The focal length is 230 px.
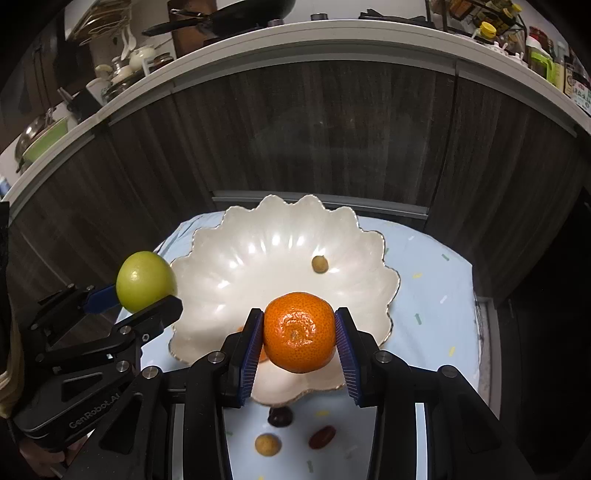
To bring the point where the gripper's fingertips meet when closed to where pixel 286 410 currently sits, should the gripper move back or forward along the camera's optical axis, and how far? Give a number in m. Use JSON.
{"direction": "forward", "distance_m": 0.072}

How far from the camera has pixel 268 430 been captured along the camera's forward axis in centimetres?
19.8

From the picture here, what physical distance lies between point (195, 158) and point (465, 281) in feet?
2.136

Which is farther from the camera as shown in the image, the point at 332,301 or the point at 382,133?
the point at 382,133

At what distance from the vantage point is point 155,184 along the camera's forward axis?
638 mm

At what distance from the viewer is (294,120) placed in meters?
0.396

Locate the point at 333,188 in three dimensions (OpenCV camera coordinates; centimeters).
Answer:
(7.9, -15.1, 50.4)

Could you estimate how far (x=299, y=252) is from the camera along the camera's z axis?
34.3cm

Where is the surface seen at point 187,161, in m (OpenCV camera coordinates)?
(-0.306, -0.256, 0.537)

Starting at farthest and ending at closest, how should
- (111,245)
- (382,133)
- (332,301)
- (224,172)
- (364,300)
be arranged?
(111,245) → (224,172) → (382,133) → (332,301) → (364,300)

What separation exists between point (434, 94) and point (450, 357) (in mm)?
411

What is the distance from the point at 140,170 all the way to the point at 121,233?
0.248 metres

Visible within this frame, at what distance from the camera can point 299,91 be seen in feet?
1.131

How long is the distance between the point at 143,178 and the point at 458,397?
2.906 ft

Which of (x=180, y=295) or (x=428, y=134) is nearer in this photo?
(x=180, y=295)

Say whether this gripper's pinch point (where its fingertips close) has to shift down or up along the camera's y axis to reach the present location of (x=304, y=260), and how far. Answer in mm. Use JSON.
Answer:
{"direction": "up", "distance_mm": 27}

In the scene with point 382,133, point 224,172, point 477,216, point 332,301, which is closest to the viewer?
point 332,301

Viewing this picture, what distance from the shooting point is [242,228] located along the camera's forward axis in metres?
0.344

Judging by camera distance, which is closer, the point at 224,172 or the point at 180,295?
the point at 180,295

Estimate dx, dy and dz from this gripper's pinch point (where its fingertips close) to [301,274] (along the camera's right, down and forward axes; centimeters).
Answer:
(0.3, -0.8, 19.6)

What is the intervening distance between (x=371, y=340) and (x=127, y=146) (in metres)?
0.830

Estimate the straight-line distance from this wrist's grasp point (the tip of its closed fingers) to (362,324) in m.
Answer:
0.143

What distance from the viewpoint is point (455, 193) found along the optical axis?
1.319 ft

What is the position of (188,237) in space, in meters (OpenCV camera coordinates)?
(-0.217, -0.033, 0.410)

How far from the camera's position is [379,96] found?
313 mm

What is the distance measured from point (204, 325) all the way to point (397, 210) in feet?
1.497

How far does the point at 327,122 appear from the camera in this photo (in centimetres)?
38.3
